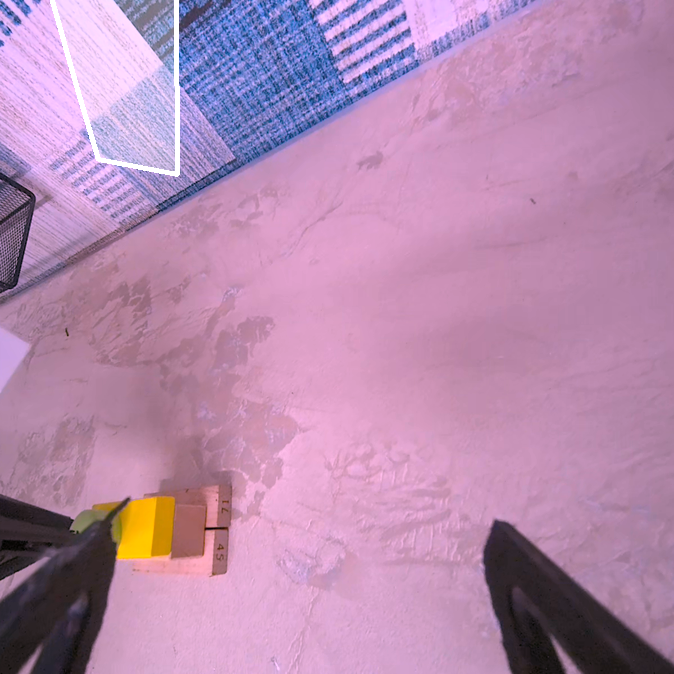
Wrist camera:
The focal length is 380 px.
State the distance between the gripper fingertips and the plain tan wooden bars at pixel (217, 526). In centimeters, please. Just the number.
18
